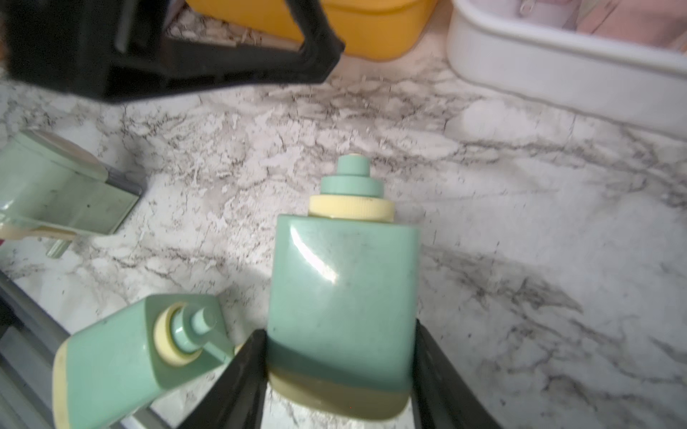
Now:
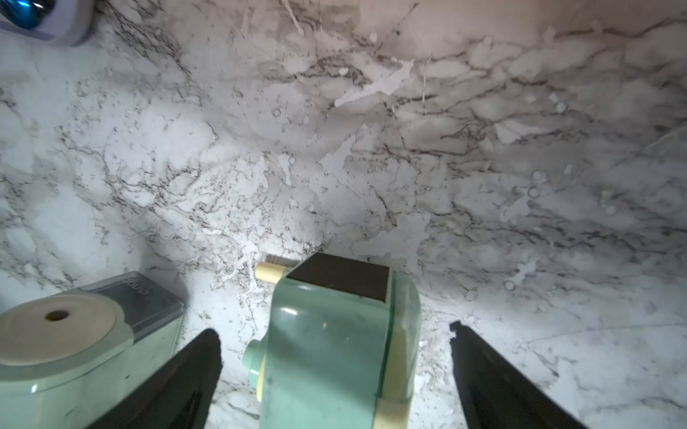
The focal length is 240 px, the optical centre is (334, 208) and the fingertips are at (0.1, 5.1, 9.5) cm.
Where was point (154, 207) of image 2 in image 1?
[146, 136]
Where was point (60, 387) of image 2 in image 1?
[59, 167]
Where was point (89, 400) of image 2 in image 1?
[65, 195]
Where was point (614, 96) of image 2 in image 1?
[386, 103]
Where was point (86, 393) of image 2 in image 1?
[67, 188]
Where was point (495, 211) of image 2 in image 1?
[334, 146]
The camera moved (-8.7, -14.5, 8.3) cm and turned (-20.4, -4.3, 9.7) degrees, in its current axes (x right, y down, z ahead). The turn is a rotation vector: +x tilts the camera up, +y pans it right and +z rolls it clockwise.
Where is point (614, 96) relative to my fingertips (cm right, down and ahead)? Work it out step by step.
In image 1: (386, 103)
Lens distortion: small
Without the rotation = (386, 103) rotated by (20.4, 4.3, -9.7) degrees = (390, -40)
Shift in x = 390 - 614 = -224 px
Pixels from centre = 390 - 334 = 56 px
Depth = (focal length * move right - pixels from centre * move ahead) / shift = (240 * (-8.7) - 56 * 8.3) / (-224) = (-2088 - 464.8) / (-224) = -2552.8 / (-224) = 11.4 cm
Right of the camera: about 13.4 cm
Down from the camera: about -4.9 cm
Offset = (right, down, depth) - fingertips = (13.4, -4.9, 11.4) - (0.1, 5.1, 9.5) = (13.3, -10.0, 1.9) cm
Is that point where the fingertips would close? no
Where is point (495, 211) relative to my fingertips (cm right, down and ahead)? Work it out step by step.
In image 1: (334, 146)
Lens distortion: small
Without the rotation = (334, 146) rotated by (20.4, 4.3, -9.7) degrees = (333, 40)
Shift in y = 40 - 211 = -171 px
Pixels from centre = 40 - 208 = -168 px
Depth = (focal length * move down - pixels from centre * move ahead) / shift = (240 * (-14.5) - (-168) * 8.3) / (-171) = (-3480 - (-1394.4)) / (-171) = -2085.6 / (-171) = 12.2 cm
Right of the camera = (x - centre x) * depth / focal length = (495 - 334) * 12.2 / 240 = 8.2 cm
Down from the camera = (y - centre y) * depth / focal length = (211 - 208) * 12.2 / 240 = 0.2 cm
Offset = (right, down, depth) - fingertips = (8.2, 0.2, 12.2) - (0.1, 5.1, 9.5) = (8.1, -4.9, 2.7) cm
Is that point where the fingertips would close? no
